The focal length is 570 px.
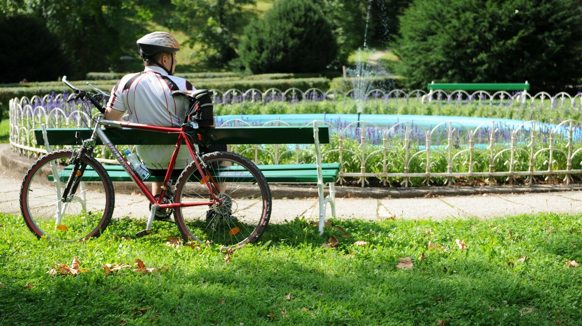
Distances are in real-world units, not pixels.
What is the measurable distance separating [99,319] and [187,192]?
2.54 meters

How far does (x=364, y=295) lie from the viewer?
3.20 m

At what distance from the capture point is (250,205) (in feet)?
16.1

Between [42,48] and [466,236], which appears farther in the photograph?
[42,48]

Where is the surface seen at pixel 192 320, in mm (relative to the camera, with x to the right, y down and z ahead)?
(-497, 798, 2896)

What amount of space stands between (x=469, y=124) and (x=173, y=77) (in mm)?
7396

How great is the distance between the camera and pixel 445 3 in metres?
18.7

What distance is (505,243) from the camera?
403 centimetres

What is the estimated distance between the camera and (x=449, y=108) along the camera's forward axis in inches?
468

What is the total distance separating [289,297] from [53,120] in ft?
20.0

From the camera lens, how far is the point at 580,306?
10.3ft

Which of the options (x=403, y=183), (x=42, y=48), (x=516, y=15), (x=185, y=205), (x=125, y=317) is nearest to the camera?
(x=125, y=317)

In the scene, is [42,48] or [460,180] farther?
[42,48]

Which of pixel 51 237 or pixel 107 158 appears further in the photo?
pixel 107 158

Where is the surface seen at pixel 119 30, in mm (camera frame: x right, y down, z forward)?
(-9018, -6952, 30125)

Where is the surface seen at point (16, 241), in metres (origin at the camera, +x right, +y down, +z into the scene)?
(-2.00, 0.57, 4.16)

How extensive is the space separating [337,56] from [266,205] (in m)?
23.8

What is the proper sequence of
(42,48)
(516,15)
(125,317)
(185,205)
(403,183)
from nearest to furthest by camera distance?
(125,317), (185,205), (403,183), (516,15), (42,48)

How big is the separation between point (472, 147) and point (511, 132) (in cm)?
108

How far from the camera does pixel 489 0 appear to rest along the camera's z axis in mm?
17766

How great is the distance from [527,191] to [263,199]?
136 inches

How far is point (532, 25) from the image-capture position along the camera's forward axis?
17594mm

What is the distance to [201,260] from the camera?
368 centimetres
